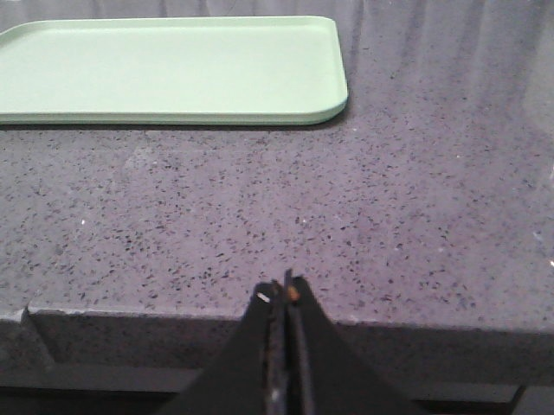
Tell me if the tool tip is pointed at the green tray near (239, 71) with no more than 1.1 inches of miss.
No.
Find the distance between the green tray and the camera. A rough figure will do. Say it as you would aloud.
Fifteen inches.
